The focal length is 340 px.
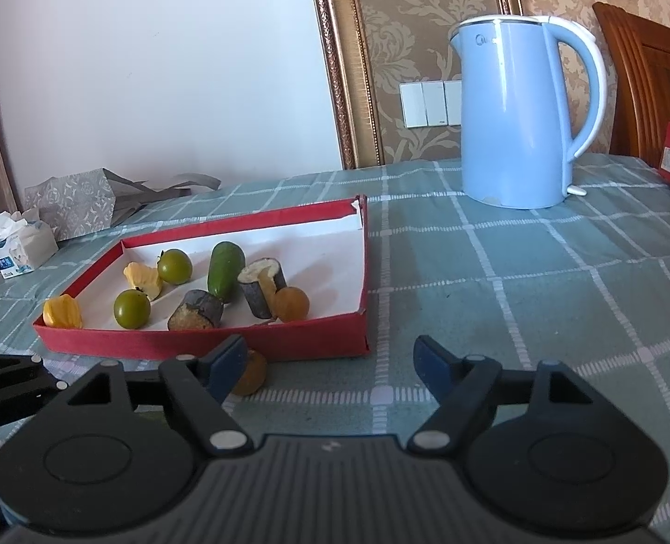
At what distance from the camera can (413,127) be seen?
0.629m

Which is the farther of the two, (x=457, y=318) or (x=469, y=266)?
(x=469, y=266)

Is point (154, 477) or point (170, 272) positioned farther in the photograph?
point (170, 272)

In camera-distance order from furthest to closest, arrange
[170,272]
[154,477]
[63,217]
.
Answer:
[63,217] > [170,272] > [154,477]

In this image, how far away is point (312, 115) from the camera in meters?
0.721

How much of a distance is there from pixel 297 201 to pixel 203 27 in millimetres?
545

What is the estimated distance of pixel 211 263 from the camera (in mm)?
297

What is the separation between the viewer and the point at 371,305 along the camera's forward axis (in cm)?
26.2

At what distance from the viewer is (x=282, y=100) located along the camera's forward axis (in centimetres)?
70.8

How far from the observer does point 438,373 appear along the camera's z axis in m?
0.107

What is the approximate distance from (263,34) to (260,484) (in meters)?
0.826

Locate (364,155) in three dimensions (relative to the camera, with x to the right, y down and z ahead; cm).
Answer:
(5.8, -22.9, 66.0)

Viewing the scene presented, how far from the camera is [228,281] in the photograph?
0.916 feet

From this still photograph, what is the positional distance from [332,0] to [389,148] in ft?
1.060

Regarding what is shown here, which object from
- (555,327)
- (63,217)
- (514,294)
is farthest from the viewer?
(63,217)

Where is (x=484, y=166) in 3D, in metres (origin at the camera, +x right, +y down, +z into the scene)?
(0.182, -0.127, 0.381)

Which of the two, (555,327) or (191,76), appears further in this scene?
(191,76)

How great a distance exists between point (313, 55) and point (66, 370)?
726 mm

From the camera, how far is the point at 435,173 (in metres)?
0.508

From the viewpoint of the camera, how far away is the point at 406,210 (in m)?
0.407

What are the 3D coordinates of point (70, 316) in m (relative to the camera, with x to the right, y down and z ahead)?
(-0.256, 0.046, 0.263)

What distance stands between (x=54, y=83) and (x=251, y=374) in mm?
1159

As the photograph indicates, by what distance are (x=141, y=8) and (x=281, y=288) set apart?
88.6 cm
